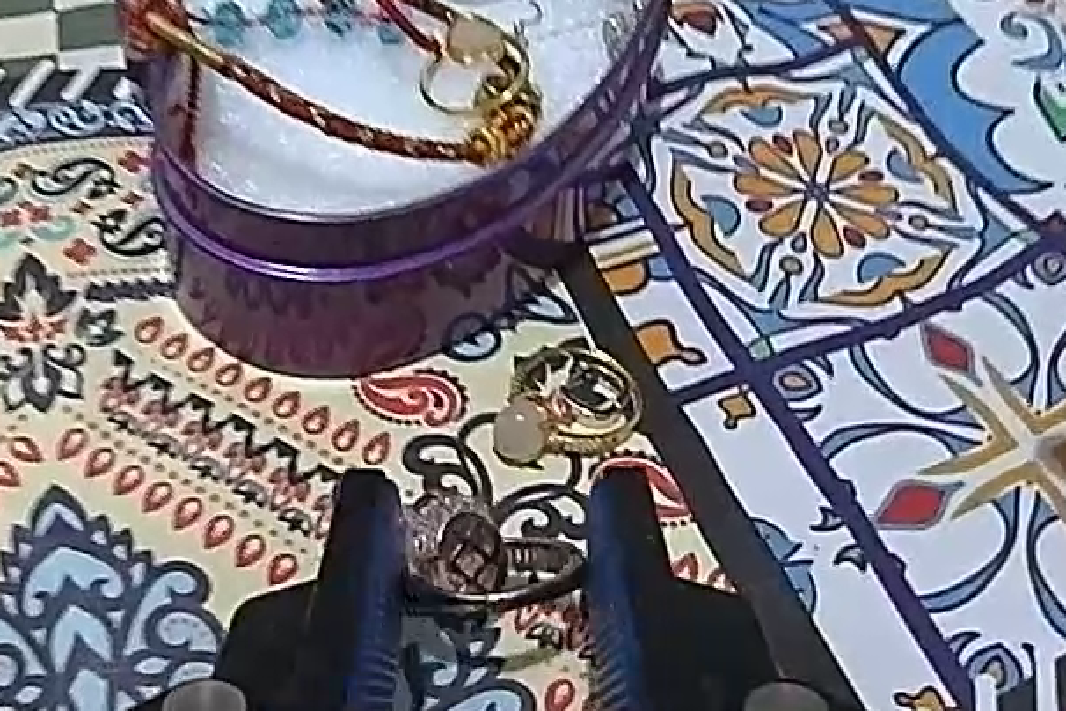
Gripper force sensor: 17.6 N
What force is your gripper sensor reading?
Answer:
My gripper force sensor reads 17.6 N.
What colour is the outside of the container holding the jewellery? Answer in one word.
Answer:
Purple
Using depth, how far is the item at column 324, row 298 from the item at column 1028, row 87?
Answer:
I'd say 6.2 inches.
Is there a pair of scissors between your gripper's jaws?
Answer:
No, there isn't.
What's the distance to the round ornament at column 482, row 562 from the camera position?
Answer:
I'd estimate 5.6 inches.
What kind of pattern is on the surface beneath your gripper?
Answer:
Paisley and floral motifs
Judging by the image, how wide do you think the pale stone at column 570, row 412 is?
Answer:
It's about 0.8 inches across.
